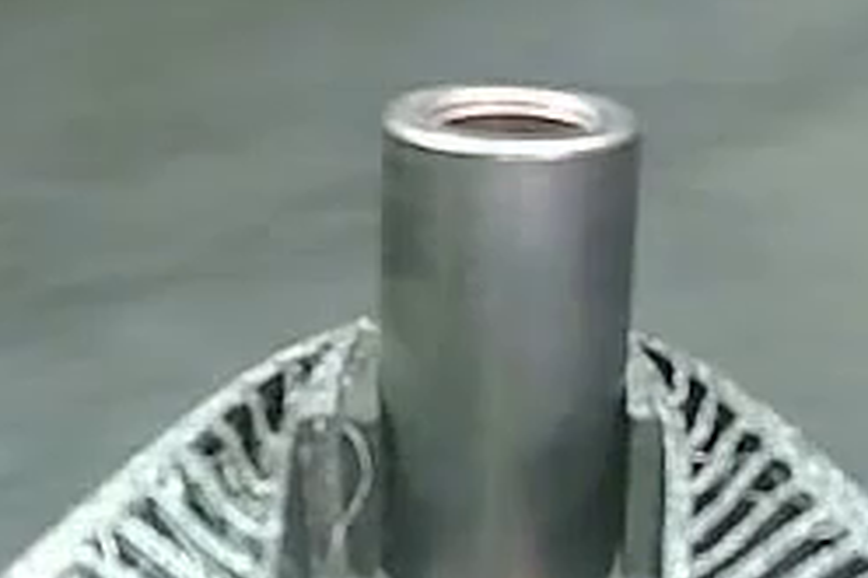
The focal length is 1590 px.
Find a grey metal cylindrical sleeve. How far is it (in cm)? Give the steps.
Pixel: (505, 211)
Edges: (381, 347), (623, 353)
Apparent size = √((623 − 381)² + (353 − 347)²) = 242 px
Real size ≈ 1.8 cm
Distance from the camera = focal length × real size ÷ apparent size = 1590 × 1.8 ÷ 242 = 11.8 cm
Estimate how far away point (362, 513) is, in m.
0.118
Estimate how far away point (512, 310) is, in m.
0.114
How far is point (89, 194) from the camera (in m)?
0.244
